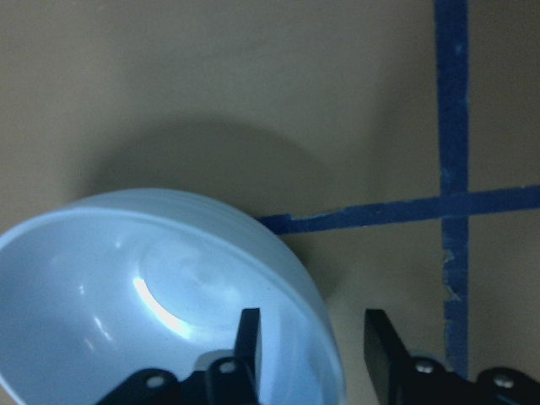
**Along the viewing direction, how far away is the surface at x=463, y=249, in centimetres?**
16.7 centimetres

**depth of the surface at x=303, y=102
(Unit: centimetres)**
15.1 centimetres

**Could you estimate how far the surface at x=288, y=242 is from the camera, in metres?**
0.180 metres

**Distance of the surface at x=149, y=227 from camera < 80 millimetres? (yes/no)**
no

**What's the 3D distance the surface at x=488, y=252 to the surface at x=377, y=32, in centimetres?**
10.2 centimetres

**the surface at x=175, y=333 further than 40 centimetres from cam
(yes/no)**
no

